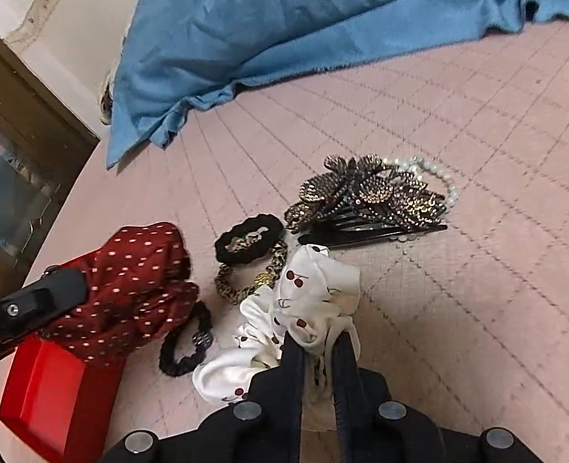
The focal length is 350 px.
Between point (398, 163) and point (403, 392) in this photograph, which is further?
point (398, 163)

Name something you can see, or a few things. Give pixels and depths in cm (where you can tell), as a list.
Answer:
- white cherry-print scrunchie (301, 307): 11.9 cm
- beaded flower hair comb (370, 196): 18.1 cm
- pearl bracelet (435, 169)
- leopard-print tie (250, 282)

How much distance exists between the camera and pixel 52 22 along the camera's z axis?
84.0cm

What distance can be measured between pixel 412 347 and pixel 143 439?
0.457 feet

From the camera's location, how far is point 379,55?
0.354 meters

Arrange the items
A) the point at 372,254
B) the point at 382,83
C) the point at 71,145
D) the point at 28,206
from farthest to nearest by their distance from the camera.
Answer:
1. the point at 71,145
2. the point at 28,206
3. the point at 382,83
4. the point at 372,254

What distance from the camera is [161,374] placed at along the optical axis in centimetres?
24.4

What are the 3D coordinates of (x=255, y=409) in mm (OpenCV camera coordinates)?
(-8, 42, 76)

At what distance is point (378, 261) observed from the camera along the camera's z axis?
20.6 centimetres

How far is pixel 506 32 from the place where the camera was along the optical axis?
0.267m

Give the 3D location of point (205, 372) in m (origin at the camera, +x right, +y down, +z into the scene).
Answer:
(-0.032, 0.055, 0.129)

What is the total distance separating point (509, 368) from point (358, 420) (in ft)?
0.336

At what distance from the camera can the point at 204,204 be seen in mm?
354

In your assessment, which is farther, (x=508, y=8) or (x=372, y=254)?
(x=508, y=8)

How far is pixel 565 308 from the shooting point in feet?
0.411

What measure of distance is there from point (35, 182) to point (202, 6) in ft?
3.076

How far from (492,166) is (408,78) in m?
0.148

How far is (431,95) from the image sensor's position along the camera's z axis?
0.877 ft
